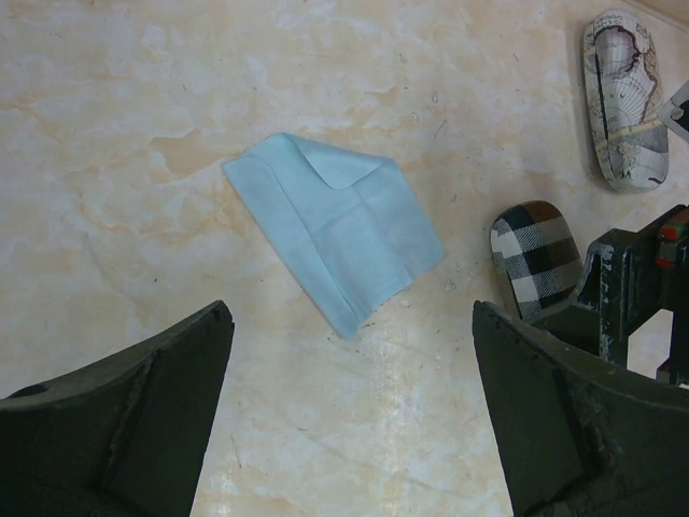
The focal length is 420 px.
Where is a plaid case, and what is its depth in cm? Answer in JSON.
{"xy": [536, 259], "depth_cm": 28.6}
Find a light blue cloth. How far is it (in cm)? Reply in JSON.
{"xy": [338, 212], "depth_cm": 28.9}
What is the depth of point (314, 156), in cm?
28.2
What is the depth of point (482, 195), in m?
0.325
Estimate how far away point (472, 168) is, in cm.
32.5
